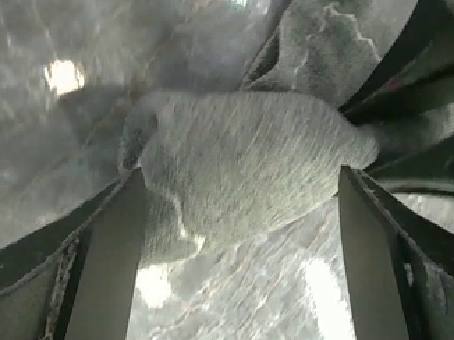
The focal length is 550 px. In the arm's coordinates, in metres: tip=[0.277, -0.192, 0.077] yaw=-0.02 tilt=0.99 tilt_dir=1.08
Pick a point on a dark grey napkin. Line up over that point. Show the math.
Dark grey napkin: pixel (241, 162)
Where the gripper would land: (188, 170)
Error right in the picture ≈ 0.019 m
Error up in the picture ≈ 0.002 m
Picture right, in the arm's axes = (cos(yaw), sin(yaw)) = (cos(-0.02), sin(-0.02)) = (1.000, -0.020)
Picture up, in the arm's axes = (-sin(yaw), cos(yaw)) = (0.020, 1.000)
Move = error right × picture right + error up × picture up = 0.019 × (1.000, -0.020) + 0.002 × (0.020, 1.000) = (0.019, 0.002) m
New position = tip + move = (0.277, -0.192) + (0.019, 0.002) = (0.296, -0.190) m
Distance to move = √(0.019² + 0.002²) = 0.019 m
Already lined up (within 0.02 m)? 0.019 < 0.02, so yes
